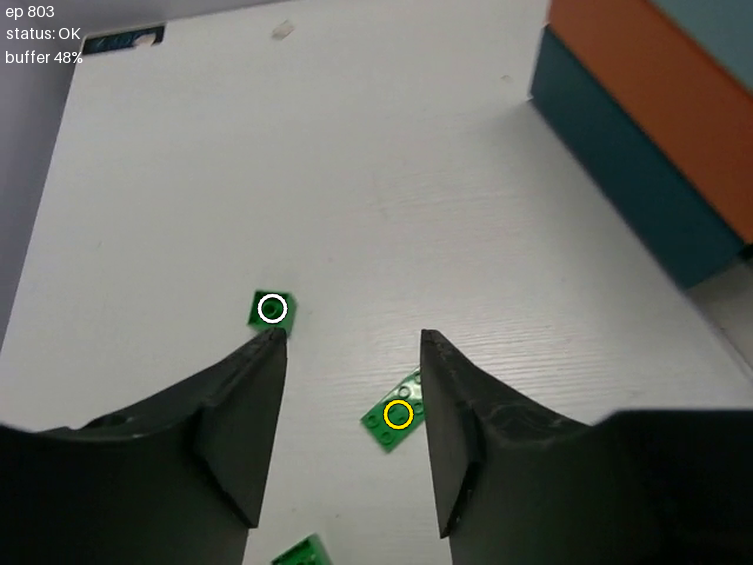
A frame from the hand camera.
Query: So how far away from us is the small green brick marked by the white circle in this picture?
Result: Roughly 39.4 cm.
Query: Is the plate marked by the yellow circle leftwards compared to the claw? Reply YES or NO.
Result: NO.
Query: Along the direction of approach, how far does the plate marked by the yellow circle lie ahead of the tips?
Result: Roughly 6.6 cm.
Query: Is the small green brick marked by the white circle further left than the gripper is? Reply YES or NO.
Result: YES.
